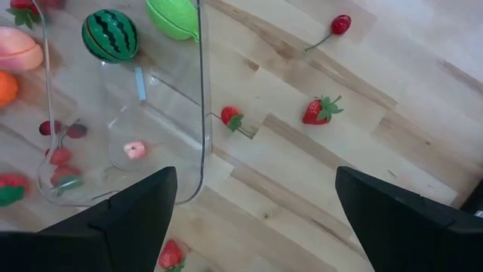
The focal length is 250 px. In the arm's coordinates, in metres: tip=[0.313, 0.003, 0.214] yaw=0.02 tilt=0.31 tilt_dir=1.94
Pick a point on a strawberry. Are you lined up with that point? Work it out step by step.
Strawberry: pixel (322, 108)
Going straight down, the gripper lands at: (267, 137)
Error right in the image ≈ 0.067 m
Error up in the image ≈ 0.038 m
Image right, in the arm's axes = (cos(yaw), sin(yaw)) = (cos(0.02), sin(0.02)) = (1.000, 0.020)
Image up, in the arm's axes = (-sin(yaw), cos(yaw)) = (-0.020, 1.000)
Move = error right × image right + error up × image up = 0.067 × (1.000, 0.020) + 0.038 × (-0.020, 1.000) = (0.066, 0.039) m
Goal = tip + move = (0.313, 0.003) + (0.066, 0.039) = (0.379, 0.042) m
Length of the move = √(0.066² + 0.039²) = 0.077 m
Lined up (within 0.02 m)? 0.077 ≥ 0.02, so no
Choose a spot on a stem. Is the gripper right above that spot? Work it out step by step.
Stem: pixel (329, 35)
Going straight down, the gripper lands at: (267, 137)
Error right in the image ≈ 0.080 m
Error up in the image ≈ 0.133 m
Image right, in the arm's axes = (cos(yaw), sin(yaw)) = (cos(0.02), sin(0.02)) = (1.000, 0.020)
Image up, in the arm's axes = (-sin(yaw), cos(yaw)) = (-0.020, 1.000)
Move = error right × image right + error up × image up = 0.080 × (1.000, 0.020) + 0.133 × (-0.020, 1.000) = (0.077, 0.135) m
Goal = tip + move = (0.313, 0.003) + (0.077, 0.135) = (0.390, 0.138) m
Length of the move = √(0.077² + 0.135²) = 0.155 m
Lined up (within 0.02 m)? 0.155 ≥ 0.02, so no
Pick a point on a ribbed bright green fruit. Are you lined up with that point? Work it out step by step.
Ribbed bright green fruit: pixel (109, 32)
Going straight down, the gripper lands at: (267, 137)
Error right in the image ≈ -0.178 m
Error up in the image ≈ 0.123 m
Image right, in the arm's axes = (cos(yaw), sin(yaw)) = (cos(0.02), sin(0.02)) = (1.000, 0.020)
Image up, in the arm's axes = (-sin(yaw), cos(yaw)) = (-0.020, 1.000)
Move = error right × image right + error up × image up = -0.178 × (1.000, 0.020) + 0.123 × (-0.020, 1.000) = (-0.180, 0.119) m
Goal = tip + move = (0.313, 0.003) + (-0.180, 0.119) = (0.133, 0.122) m
Length of the move = √((-0.180)² + 0.119²) = 0.216 m
Lined up (within 0.02 m)? 0.216 ≥ 0.02, so no
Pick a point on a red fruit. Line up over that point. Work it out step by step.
Red fruit: pixel (170, 260)
Going straight down, the gripper lands at: (267, 137)
Error right in the image ≈ -0.125 m
Error up in the image ≈ -0.160 m
Image right, in the arm's axes = (cos(yaw), sin(yaw)) = (cos(0.02), sin(0.02)) = (1.000, 0.020)
Image up, in the arm's axes = (-sin(yaw), cos(yaw)) = (-0.020, 1.000)
Move = error right × image right + error up × image up = -0.125 × (1.000, 0.020) + (-0.160) × (-0.020, 1.000) = (-0.122, -0.163) m
Goal = tip + move = (0.313, 0.003) + (-0.122, -0.163) = (0.191, -0.160) m
Length of the move = √((-0.122)² + (-0.163)²) = 0.204 m
Lined up already (within 0.02 m)? 0.204 ≥ 0.02, so no
